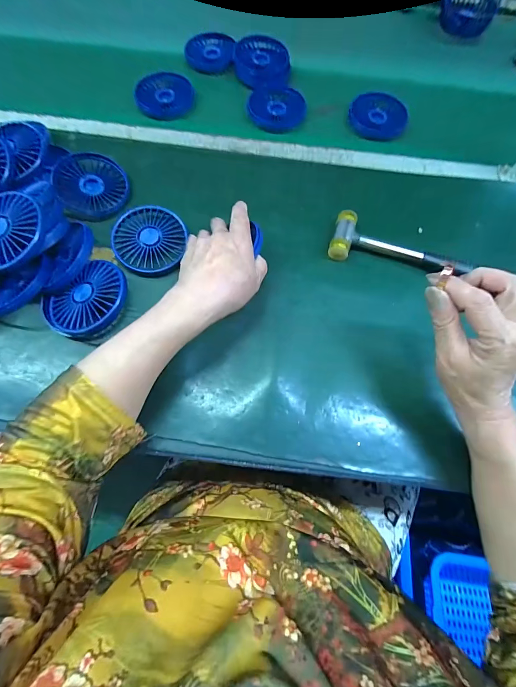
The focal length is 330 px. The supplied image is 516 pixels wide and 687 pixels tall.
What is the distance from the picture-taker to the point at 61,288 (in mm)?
360

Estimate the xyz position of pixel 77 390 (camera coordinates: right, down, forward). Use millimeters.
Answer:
(-146, 38, 269)

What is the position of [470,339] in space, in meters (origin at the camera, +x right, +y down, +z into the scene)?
(0.170, -0.003, 0.265)

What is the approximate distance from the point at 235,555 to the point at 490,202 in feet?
1.69

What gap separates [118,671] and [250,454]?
0.615 feet

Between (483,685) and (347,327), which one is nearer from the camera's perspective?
(483,685)

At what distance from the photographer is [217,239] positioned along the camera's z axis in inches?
12.62

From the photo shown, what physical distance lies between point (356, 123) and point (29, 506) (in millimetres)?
593

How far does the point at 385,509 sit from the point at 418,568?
12.93 inches

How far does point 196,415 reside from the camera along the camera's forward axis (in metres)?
0.34

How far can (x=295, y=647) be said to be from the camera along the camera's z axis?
0.627ft

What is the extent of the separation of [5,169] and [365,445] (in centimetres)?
51.7

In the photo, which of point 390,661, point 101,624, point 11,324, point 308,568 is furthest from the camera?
point 11,324

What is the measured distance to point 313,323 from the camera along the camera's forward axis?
1.257 ft

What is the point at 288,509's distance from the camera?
0.36 meters

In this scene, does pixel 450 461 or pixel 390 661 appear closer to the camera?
pixel 390 661

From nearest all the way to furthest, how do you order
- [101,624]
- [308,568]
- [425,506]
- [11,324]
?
[101,624] → [308,568] → [11,324] → [425,506]

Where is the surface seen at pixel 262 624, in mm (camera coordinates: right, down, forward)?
(3, 170, 200)

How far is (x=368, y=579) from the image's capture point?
24.9cm

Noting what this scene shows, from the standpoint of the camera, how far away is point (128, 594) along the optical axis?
0.622ft

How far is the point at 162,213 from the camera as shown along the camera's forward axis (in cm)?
40.1

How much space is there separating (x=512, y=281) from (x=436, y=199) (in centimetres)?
24.3

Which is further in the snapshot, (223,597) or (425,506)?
(425,506)
